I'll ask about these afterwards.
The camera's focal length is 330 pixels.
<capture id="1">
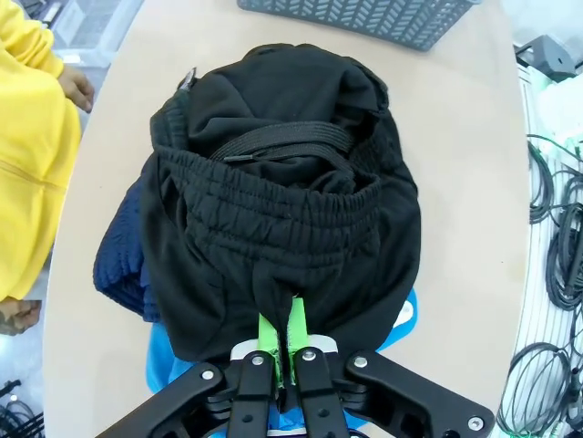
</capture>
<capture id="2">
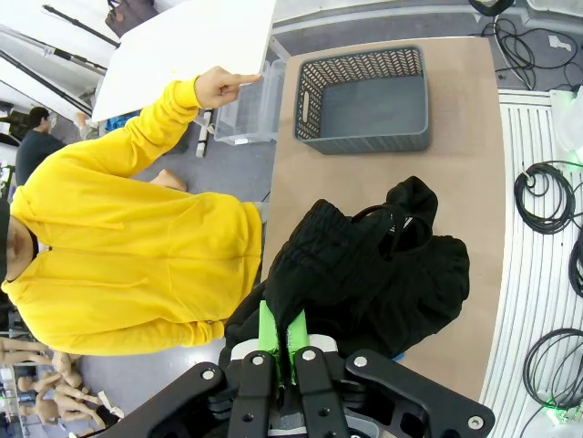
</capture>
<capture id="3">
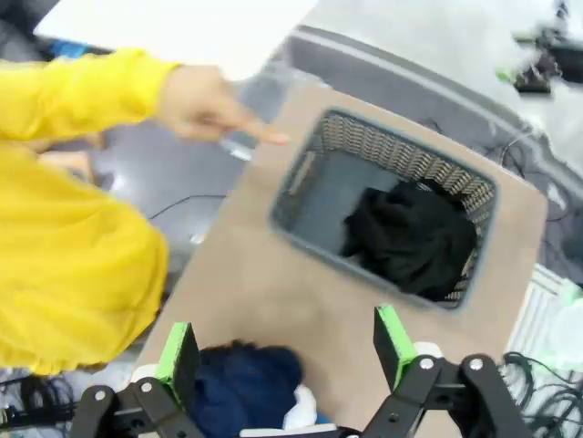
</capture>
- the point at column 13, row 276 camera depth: 36 cm
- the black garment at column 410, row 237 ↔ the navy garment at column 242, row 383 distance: 29 cm
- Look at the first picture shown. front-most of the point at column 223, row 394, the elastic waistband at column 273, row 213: The point at column 223, row 394
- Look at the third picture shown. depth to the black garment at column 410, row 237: 40 cm
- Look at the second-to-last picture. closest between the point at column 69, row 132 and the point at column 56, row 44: The point at column 56, row 44
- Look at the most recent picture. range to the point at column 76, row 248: 47 cm
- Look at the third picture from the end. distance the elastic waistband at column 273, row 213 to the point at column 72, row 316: 32 cm
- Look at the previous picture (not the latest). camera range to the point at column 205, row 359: 204 cm
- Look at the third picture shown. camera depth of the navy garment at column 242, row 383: 41 cm
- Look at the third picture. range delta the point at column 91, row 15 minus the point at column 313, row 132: 39 cm
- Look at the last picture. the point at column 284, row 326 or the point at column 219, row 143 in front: The point at column 284, row 326
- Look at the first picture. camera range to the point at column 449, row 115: 39 cm
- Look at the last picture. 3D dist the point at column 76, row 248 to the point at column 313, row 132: 44 cm
